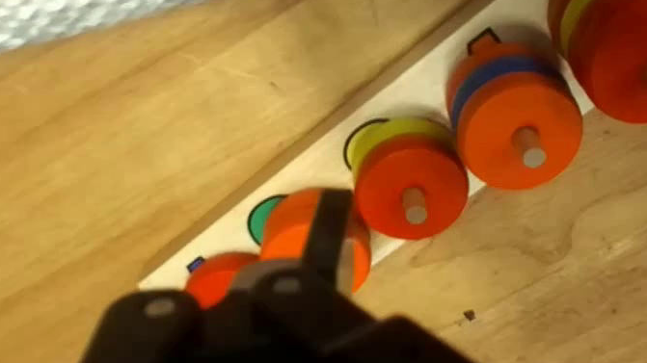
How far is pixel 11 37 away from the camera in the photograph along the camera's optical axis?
8.52 inches

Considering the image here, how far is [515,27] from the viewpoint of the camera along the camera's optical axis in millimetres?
216

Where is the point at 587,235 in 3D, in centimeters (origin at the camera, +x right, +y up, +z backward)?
(10.6, -2.2, -27.6)

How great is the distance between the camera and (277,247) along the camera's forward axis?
0.244 m

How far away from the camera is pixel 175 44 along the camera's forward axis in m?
0.233

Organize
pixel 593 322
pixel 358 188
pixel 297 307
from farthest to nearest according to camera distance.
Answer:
1. pixel 593 322
2. pixel 358 188
3. pixel 297 307

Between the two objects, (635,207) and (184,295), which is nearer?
(184,295)

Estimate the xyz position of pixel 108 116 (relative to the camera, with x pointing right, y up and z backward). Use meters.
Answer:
(-0.071, 0.022, -0.248)

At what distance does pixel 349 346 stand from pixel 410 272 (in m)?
0.195

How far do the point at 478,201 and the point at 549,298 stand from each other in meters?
0.062

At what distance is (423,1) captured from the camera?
0.732ft

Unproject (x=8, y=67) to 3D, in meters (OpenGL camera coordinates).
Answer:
(-0.100, 0.037, -0.239)

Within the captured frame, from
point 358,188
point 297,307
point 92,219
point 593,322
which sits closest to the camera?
point 297,307

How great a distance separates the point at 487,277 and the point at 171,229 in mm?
126

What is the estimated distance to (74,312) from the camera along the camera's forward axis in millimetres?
299

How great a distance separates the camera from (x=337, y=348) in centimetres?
9.5

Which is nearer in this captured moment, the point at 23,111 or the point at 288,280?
the point at 288,280

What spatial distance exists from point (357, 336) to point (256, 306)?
23 millimetres

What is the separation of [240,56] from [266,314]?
139 millimetres

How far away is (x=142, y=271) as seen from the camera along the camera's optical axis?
0.287m

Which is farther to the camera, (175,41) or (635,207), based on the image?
(635,207)

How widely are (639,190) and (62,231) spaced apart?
0.218 metres

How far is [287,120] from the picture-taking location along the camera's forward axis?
249mm
